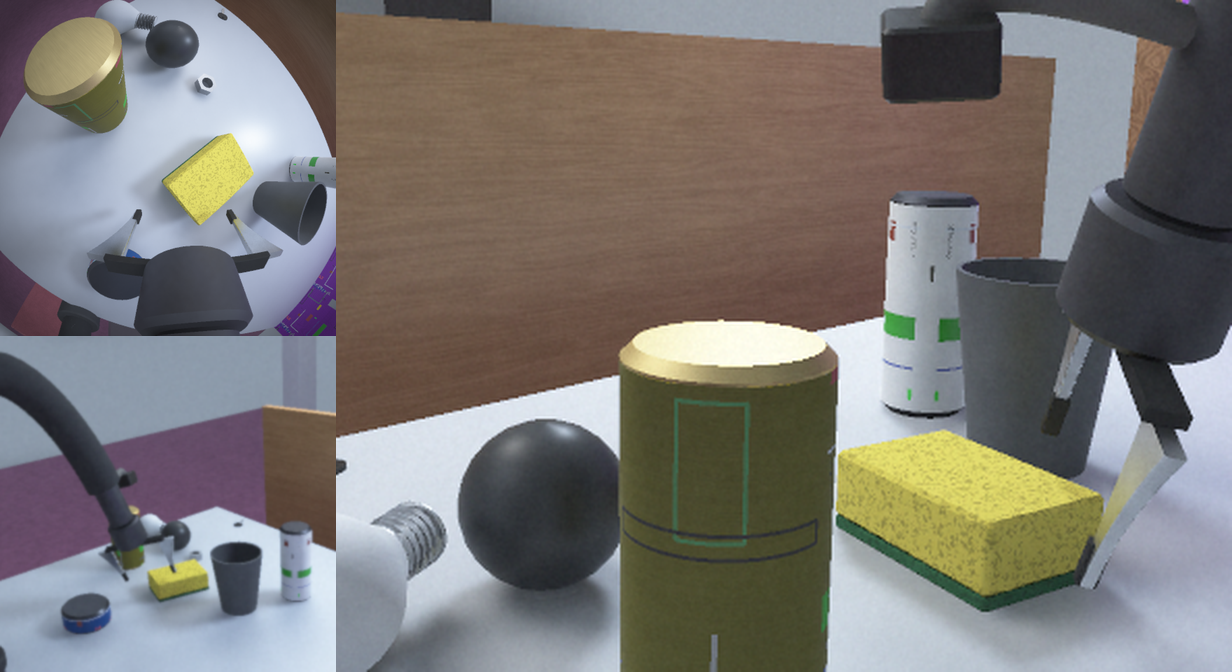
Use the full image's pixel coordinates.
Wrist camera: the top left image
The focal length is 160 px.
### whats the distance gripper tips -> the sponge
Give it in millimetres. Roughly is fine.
48

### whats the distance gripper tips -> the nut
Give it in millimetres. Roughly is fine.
179

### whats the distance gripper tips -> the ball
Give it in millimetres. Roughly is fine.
183

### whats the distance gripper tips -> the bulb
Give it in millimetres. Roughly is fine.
253

